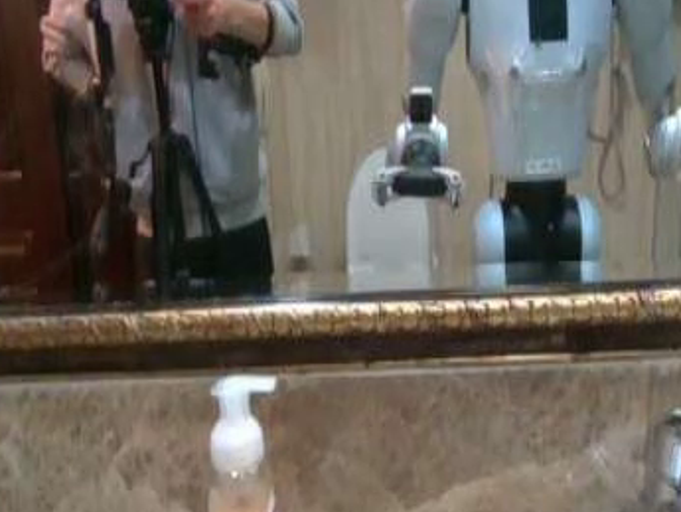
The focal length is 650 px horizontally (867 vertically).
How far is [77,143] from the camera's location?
70.41 inches

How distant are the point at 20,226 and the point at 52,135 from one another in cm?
20.4

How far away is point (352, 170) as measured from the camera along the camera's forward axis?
2.763 m

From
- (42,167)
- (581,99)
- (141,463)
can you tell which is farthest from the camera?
(42,167)

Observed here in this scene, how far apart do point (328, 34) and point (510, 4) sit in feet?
5.473

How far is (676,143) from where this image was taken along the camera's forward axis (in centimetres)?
108.3

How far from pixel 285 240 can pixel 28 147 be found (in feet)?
3.599

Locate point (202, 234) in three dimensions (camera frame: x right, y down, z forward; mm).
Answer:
(-319, -35, 1534)

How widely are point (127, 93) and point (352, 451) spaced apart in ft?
3.771

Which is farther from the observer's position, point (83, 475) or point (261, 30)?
point (261, 30)

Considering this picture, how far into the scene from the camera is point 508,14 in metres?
1.143

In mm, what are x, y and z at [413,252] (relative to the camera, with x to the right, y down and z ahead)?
(261, -8, 2229)

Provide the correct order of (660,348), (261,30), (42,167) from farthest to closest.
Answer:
(42,167) > (261,30) > (660,348)

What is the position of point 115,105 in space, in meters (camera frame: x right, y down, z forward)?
(-0.511, -0.254, 1.538)

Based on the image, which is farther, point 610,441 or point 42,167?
point 42,167

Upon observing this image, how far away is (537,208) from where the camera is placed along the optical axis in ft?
3.807

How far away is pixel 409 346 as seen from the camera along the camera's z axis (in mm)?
555

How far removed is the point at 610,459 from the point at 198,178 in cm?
115.5

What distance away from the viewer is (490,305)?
21.19 inches

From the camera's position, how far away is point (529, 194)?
1.160 meters

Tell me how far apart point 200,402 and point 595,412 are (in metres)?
0.356

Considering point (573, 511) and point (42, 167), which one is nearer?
point (573, 511)

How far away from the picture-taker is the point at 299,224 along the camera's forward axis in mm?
2820
